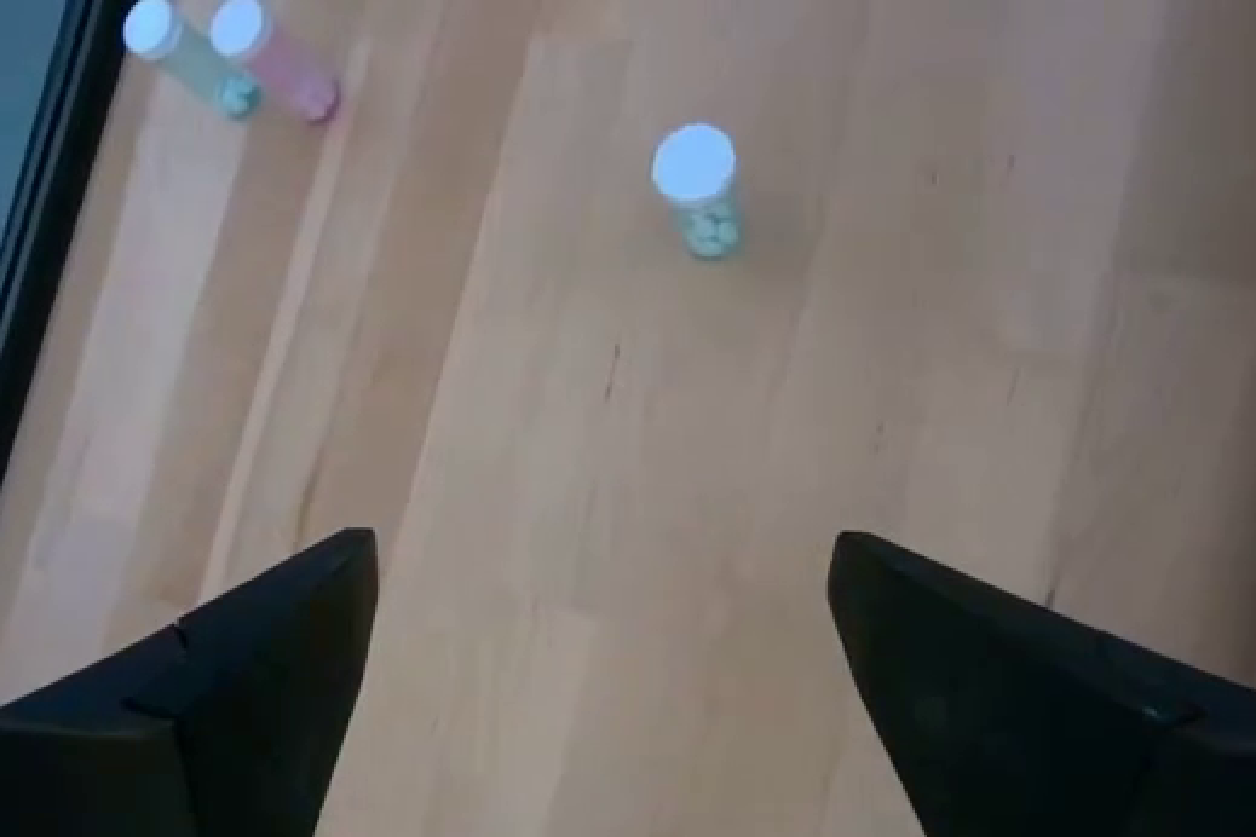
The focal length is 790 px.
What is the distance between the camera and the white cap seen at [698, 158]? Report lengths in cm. 25.5 cm
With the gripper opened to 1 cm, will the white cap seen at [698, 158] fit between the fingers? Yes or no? no
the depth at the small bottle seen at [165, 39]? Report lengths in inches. 13.4 in
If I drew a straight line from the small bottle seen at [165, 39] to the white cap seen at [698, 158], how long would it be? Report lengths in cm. 24.6 cm
